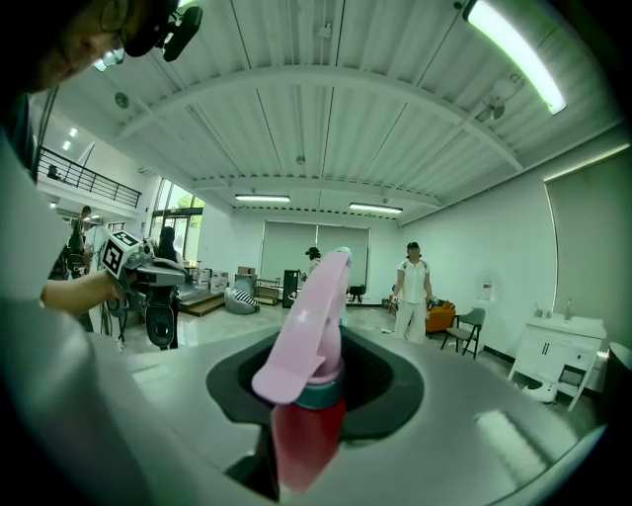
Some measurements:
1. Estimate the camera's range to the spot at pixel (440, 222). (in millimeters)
3222 mm
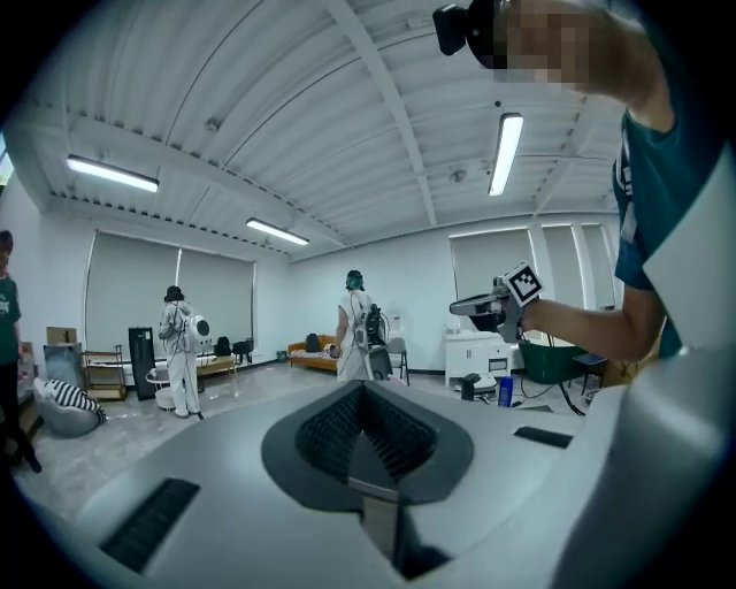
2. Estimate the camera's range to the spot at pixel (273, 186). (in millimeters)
2113 mm
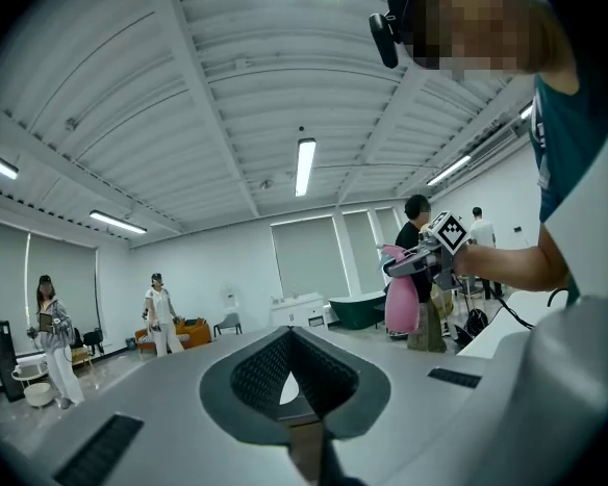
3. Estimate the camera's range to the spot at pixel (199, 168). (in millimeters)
1987 mm
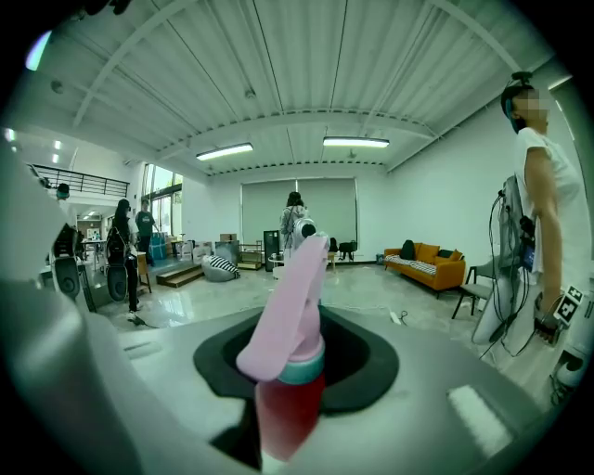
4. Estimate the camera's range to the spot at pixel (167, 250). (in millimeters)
4376 mm
